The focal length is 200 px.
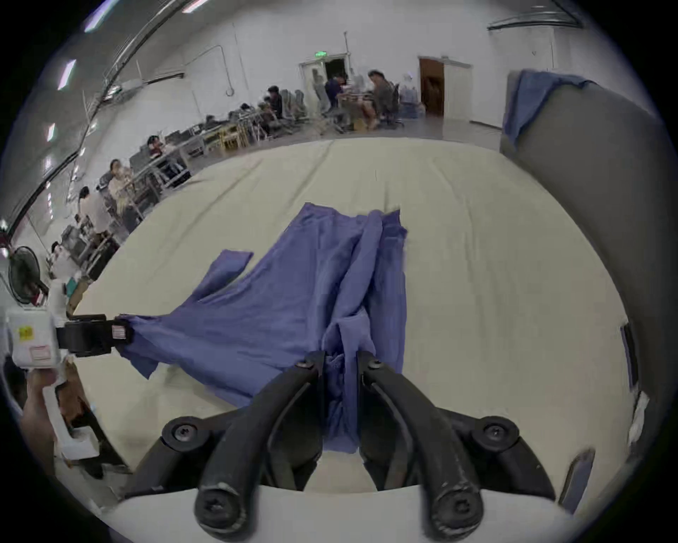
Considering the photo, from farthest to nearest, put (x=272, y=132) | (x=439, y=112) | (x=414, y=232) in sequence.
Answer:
(x=439, y=112) → (x=272, y=132) → (x=414, y=232)

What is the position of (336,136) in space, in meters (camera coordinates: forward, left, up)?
(3.119, 0.049, 2.450)

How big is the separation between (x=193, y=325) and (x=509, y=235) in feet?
2.066

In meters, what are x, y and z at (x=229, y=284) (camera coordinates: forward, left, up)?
(0.340, 0.205, -0.023)

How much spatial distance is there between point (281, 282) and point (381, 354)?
172 millimetres

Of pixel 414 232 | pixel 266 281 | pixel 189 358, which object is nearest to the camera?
pixel 189 358

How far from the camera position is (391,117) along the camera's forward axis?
10.326 ft

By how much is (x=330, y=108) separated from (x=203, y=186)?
3.265 m

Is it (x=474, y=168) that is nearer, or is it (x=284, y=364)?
(x=284, y=364)

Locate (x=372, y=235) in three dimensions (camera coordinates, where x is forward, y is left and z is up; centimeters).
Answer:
(33.4, -5.6, 6.1)

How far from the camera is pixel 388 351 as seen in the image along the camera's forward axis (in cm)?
20.6

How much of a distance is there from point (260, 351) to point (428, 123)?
5769mm

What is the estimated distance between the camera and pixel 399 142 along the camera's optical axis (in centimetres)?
82.0

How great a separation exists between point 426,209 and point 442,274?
18.8 centimetres

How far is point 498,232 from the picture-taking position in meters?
0.342

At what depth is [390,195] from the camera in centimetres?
46.7

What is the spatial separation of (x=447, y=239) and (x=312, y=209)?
0.298 m

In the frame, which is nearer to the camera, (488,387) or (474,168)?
(488,387)

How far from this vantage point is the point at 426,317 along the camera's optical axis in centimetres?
25.6

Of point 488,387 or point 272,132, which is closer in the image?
point 488,387

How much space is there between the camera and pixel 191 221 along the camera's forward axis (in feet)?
1.836

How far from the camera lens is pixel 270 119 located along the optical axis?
3561 millimetres

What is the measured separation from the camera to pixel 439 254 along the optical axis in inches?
12.77
